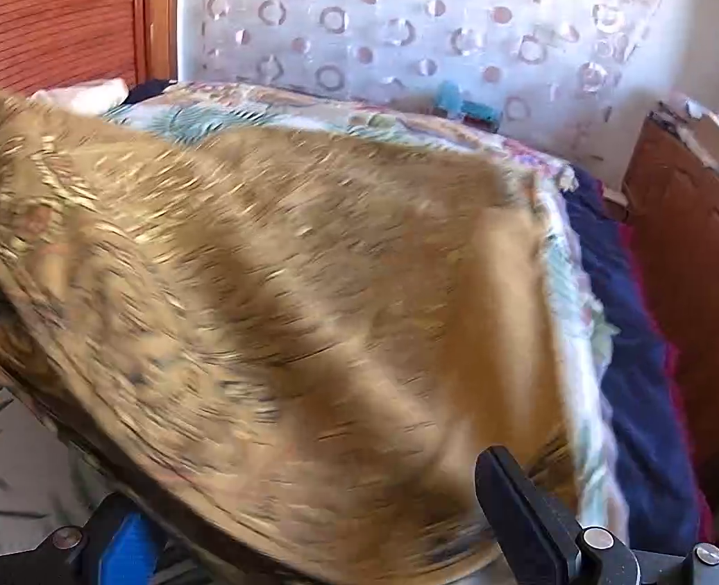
What distance separates point (435,159) from the camera?
1) 3.02 meters
2) 0.36 meters
3) 0.73 meters
4) 1.48 meters
2

Measure the straight-line distance from point (511,522) to point (360,117).
1) 1.34 meters
2) 2.81 meters
3) 5.92 meters
4) 0.64 meters
1

Estimate the depth separation of point (633,194) relative to point (511,522).
1) 1.12 meters
2) 1.68 meters
2

What's the distance from my viewpoint to point (644,113)?
1) 0.79 meters
2) 3.55 meters
3) 7.55 meters
4) 1.67 meters
4

What depth would a depth sensor at the camera report for point (360,117)?
1) 0.81 meters
2) 1.28 meters
2

Distance of point (638,561) from the lens?
1) 0.06 meters
2) 0.04 meters
1

Point (598,79) — depth?
1) 0.89 meters
2) 1.65 meters
2

